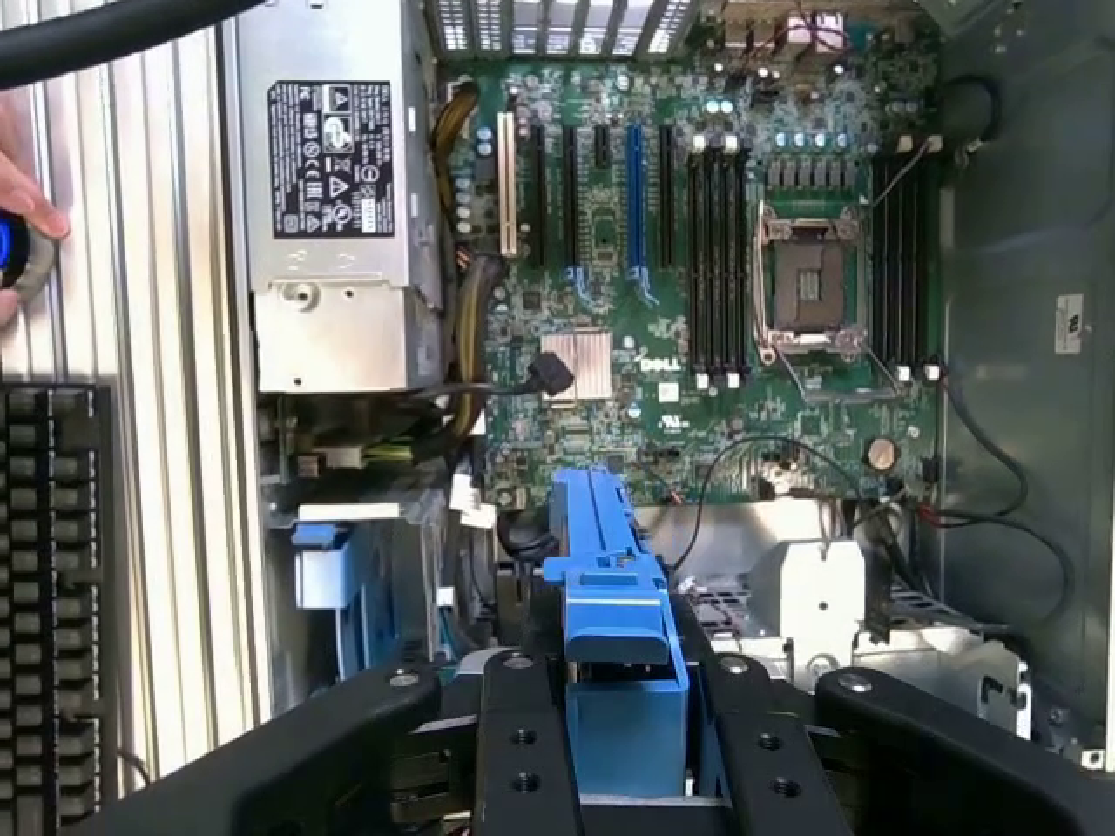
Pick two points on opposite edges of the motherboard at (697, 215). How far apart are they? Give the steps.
Real span ≈ 27.8 cm
Edges: (691, 49), (708, 474)
Span in the image = √((708 - 691)² + (474 - 49)²) = 425 px
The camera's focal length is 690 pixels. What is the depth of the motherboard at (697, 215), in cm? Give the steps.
Depth = focal length · real span / span in the image = 690 · 27.8 / 425 = 45.1 cm
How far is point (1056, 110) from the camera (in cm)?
35.6
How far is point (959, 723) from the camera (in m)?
0.09
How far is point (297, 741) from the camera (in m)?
0.09
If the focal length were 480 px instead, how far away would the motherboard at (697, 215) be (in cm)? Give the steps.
Depth = focal length · real span / span in the image = 480 · 27.8 / 425 = 31.4 cm
